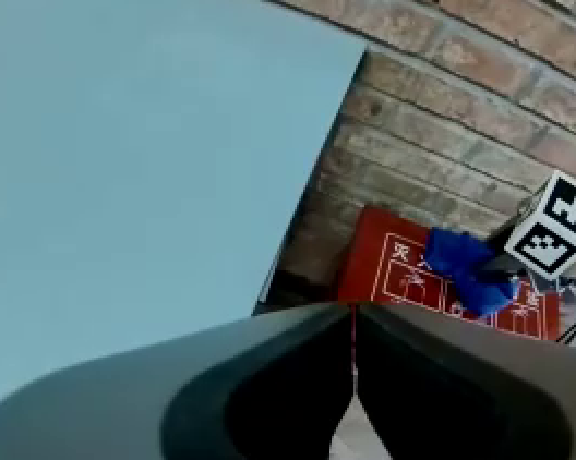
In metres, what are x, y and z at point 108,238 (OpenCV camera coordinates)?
(-0.093, 0.007, 0.170)

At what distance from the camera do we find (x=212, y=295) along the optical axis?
0.540 feet

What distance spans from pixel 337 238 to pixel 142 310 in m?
0.547

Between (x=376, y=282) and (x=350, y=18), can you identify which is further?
(x=376, y=282)

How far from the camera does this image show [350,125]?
42.3 centimetres

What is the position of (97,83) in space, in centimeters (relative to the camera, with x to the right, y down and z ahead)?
(-14.3, -9.8, 21.7)

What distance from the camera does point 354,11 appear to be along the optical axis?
0.290 m

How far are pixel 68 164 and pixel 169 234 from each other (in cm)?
7.8

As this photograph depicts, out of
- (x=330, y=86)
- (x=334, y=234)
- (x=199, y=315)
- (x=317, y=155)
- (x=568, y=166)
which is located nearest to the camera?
(x=199, y=315)

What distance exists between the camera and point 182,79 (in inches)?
9.14

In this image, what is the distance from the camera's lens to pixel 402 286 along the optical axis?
42.9 centimetres

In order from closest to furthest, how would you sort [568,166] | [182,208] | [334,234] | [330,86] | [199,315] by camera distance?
[199,315] → [182,208] → [330,86] → [568,166] → [334,234]

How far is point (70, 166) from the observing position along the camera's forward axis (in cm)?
18.4

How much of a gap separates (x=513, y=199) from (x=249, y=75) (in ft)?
1.384

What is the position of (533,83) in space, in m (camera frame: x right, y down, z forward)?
(0.269, -0.152, 0.273)

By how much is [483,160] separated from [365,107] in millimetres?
180

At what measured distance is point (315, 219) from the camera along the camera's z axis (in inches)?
25.40

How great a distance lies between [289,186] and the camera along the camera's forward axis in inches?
7.93

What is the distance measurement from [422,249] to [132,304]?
0.396m

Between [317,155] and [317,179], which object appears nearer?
[317,155]

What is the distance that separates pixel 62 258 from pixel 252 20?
26.6 centimetres

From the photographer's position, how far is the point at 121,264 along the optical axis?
0.540ft

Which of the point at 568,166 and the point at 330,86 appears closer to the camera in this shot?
the point at 330,86
